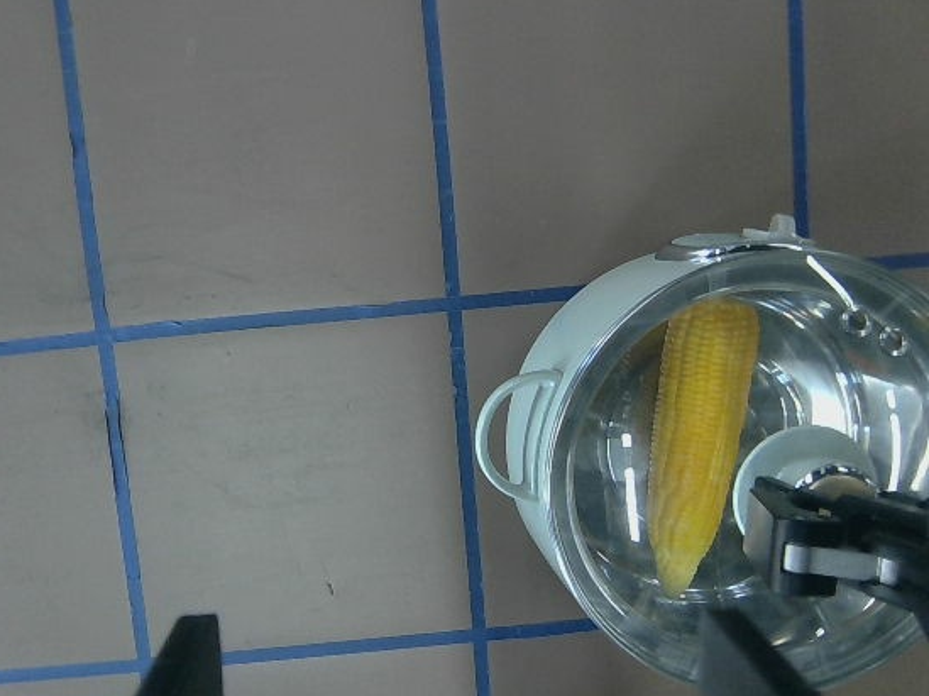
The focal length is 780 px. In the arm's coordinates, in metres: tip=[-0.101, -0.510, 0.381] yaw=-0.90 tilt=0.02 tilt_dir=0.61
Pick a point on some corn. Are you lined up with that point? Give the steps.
Corn: pixel (713, 341)
Going straight down, the gripper lands at: (410, 381)
Error right in the image ≈ 0.171 m
Error up in the image ≈ 0.033 m
Image right, in the arm's axes = (cos(yaw), sin(yaw)) = (cos(-0.90), sin(-0.90)) = (0.622, -0.783)
Image up, in the arm's axes = (-sin(yaw), cos(yaw)) = (0.783, 0.622)
Move = error right · image right + error up · image up = 0.171 · (0.622, -0.783) + 0.033 · (0.783, 0.622) = (0.132, -0.113) m
Target = tip + move = (-0.101, -0.510) + (0.132, -0.113) = (0.031, -0.623) m
Length of the move = √(0.132² + (-0.113)²) = 0.174 m
Lined up (within 0.02 m)? 0.174 ≥ 0.02, so no
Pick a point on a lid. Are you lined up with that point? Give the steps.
Lid: pixel (840, 370)
Going straight down, the gripper lands at: (410, 381)
Error right in the image ≈ 0.259 m
Error up in the image ≈ 0.013 m
Image right, in the arm's axes = (cos(yaw), sin(yaw)) = (cos(-0.90), sin(-0.90)) = (0.622, -0.783)
Image up, in the arm's axes = (-sin(yaw), cos(yaw)) = (0.783, 0.622)
Move = error right · image right + error up · image up = 0.259 · (0.622, -0.783) + 0.013 · (0.783, 0.622) = (0.171, -0.195) m
Target = tip + move = (-0.101, -0.510) + (0.171, -0.195) = (0.070, -0.705) m
Length of the move = √(0.171² + (-0.195)²) = 0.259 m
Lined up (within 0.02 m)? 0.259 ≥ 0.02, so no
